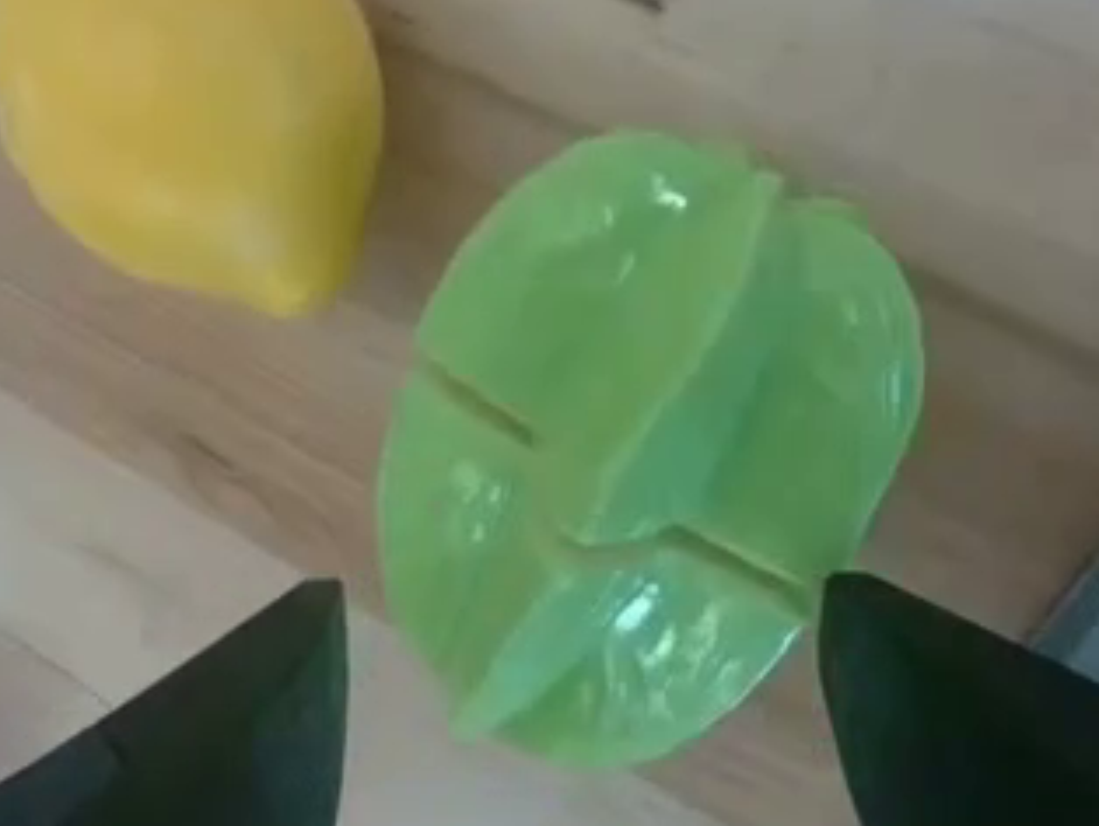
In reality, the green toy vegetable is 0.047 metres wide.
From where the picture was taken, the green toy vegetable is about 0.101 metres away.
